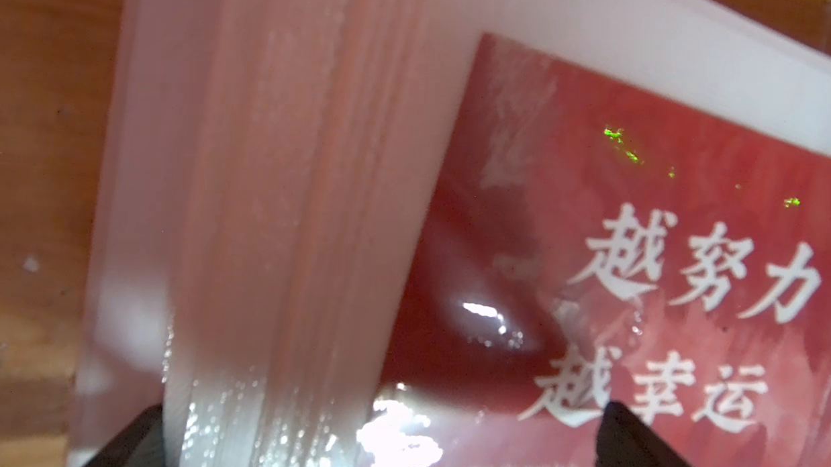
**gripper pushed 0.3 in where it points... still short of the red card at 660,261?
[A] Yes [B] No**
[A]

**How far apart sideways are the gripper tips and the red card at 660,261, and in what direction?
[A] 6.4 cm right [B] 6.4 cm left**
[A]

